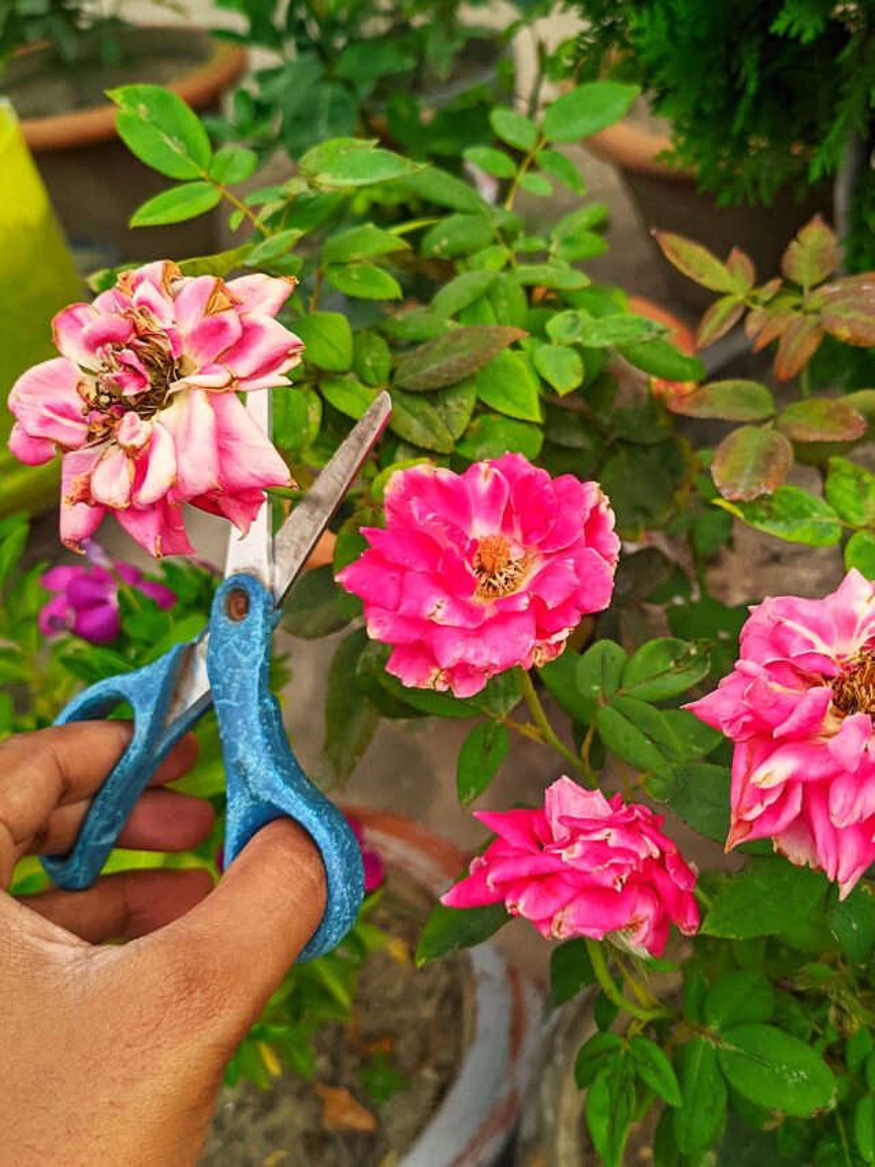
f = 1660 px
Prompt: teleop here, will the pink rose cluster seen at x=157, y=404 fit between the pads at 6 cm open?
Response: No.

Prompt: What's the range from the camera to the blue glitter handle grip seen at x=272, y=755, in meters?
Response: 0.479 m.

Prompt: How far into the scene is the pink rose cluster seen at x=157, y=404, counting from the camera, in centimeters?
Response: 43.2 cm.

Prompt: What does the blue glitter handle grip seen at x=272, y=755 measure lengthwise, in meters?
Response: 0.108 m.

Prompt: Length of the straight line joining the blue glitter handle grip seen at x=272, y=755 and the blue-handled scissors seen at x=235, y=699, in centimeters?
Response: 2.2 cm.

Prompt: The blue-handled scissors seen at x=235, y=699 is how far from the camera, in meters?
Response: 0.488 m.

